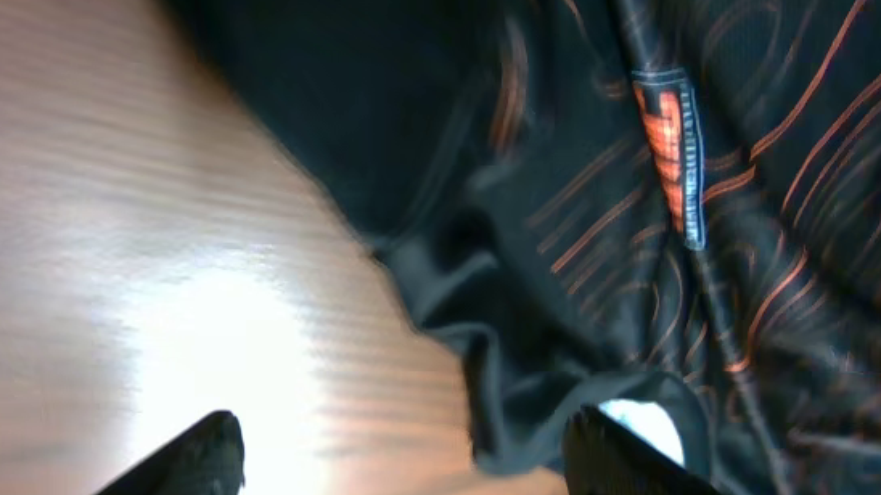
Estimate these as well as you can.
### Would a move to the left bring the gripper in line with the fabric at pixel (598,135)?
no

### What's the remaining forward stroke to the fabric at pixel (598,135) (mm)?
107 millimetres or so.

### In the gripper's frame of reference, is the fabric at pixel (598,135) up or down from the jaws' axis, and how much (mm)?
Shift 29 millimetres up.

